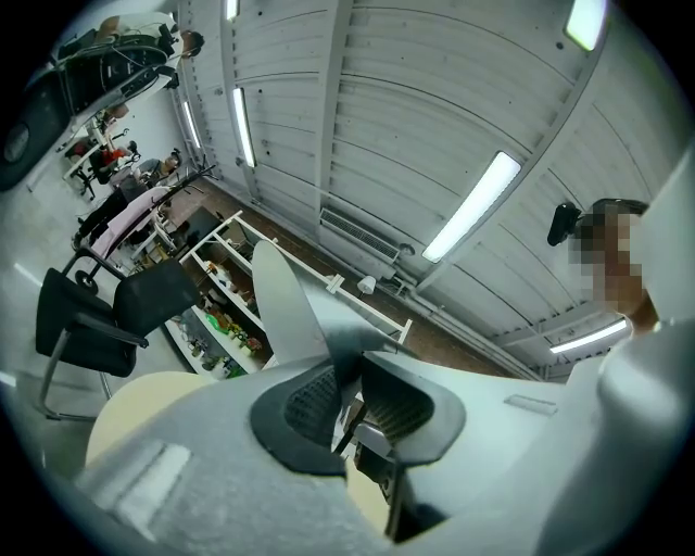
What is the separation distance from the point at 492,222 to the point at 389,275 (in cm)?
148.1

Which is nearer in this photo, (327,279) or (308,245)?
(327,279)

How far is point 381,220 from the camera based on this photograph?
2.008 m

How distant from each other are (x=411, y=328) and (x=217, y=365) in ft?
8.694

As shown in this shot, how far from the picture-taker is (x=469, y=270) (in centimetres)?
183.1

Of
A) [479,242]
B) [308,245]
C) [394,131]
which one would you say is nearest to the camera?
[394,131]

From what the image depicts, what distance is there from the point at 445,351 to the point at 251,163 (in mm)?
4322

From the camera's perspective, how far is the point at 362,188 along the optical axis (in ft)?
6.349

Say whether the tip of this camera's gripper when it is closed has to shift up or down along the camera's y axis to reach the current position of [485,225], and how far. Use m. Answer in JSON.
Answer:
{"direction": "up", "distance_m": 0.506}

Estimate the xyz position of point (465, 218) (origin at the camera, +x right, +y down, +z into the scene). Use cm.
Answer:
(97.7, -46.8, 115.1)

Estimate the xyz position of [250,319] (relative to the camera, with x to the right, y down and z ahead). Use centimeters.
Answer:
(-135.7, 62.8, 203.9)

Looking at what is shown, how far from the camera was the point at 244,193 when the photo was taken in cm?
339.7

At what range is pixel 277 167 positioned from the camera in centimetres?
242.8

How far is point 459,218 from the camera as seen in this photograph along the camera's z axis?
1.180m

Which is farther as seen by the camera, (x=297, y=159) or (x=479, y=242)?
(x=297, y=159)

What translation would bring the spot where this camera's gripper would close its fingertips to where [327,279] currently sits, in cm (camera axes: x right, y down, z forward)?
(-25.1, 0.3, 181.8)

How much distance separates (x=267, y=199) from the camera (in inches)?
131.92

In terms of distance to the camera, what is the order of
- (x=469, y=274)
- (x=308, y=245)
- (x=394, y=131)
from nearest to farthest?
1. (x=394, y=131)
2. (x=469, y=274)
3. (x=308, y=245)

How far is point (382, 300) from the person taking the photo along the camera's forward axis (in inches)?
102.73

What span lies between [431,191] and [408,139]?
1.869 feet

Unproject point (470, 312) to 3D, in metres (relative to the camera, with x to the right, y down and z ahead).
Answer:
(2.014, 0.614, 2.277)

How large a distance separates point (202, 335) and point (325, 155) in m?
2.863

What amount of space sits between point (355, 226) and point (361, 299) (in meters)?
1.125

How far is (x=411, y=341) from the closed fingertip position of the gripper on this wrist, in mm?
2611

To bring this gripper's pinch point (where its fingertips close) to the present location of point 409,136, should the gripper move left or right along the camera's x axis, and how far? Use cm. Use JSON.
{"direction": "right", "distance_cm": 57.4}

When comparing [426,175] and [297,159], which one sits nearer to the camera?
[426,175]

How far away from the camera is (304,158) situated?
6.635 ft
